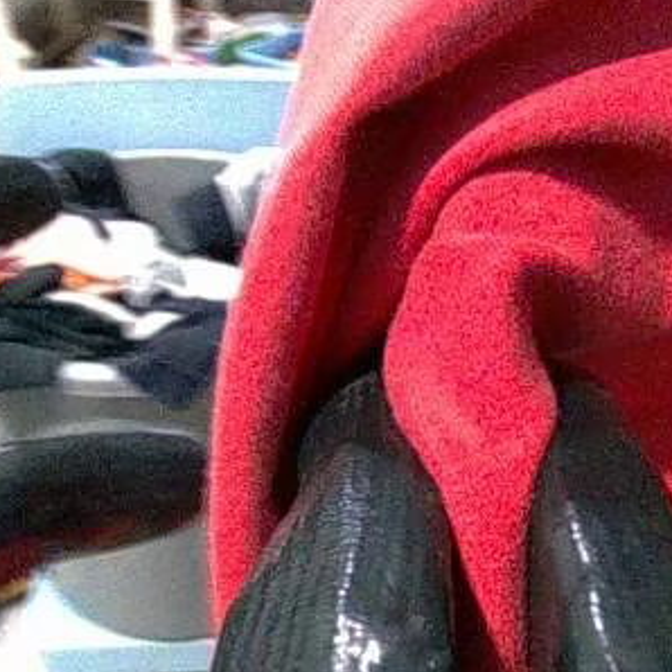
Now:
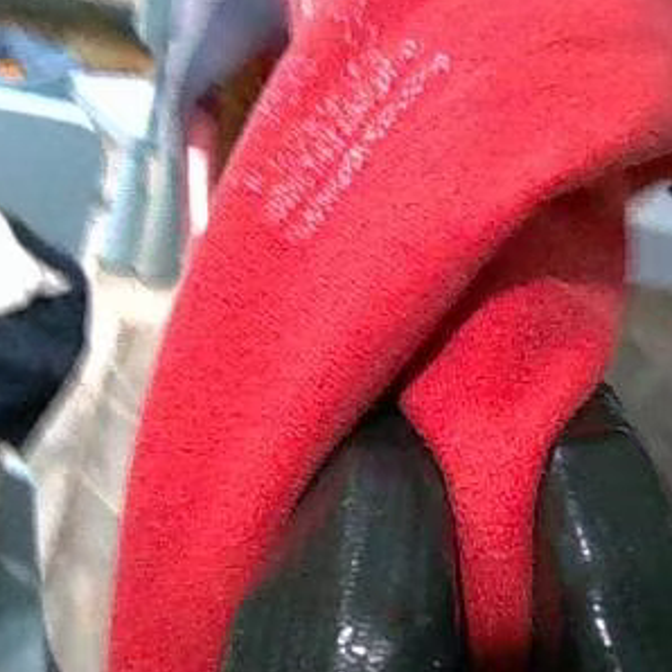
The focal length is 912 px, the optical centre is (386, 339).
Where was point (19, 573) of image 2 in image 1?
hidden
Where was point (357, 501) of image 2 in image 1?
on the gripper
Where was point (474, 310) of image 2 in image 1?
moved
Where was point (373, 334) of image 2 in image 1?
moved
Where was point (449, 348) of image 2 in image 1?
moved
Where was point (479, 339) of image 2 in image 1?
moved
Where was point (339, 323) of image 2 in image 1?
moved
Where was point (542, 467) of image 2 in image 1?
on the gripper
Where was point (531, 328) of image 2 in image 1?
moved
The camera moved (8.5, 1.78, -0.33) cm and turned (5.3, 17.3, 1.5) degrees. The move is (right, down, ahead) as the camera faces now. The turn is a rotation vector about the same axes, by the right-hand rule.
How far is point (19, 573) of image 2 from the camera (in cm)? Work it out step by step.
Same point in image 1: hidden, so can't triangulate
Estimated depth: about 78.5 cm
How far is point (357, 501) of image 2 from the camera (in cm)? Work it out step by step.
Same point in image 1: it moves with the camera, so can't triangulate
Estimated depth: about 6.8 cm
